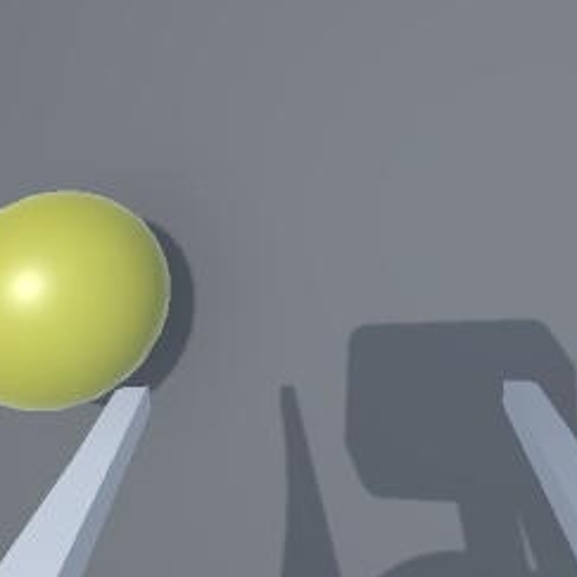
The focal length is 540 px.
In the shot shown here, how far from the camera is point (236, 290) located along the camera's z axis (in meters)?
0.197

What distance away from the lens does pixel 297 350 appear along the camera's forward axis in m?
0.189

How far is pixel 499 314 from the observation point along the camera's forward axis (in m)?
0.166

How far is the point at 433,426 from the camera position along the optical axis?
17.4cm

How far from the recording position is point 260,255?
0.194 meters

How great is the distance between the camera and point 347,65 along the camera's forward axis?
180mm

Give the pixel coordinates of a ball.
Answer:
(53, 300)
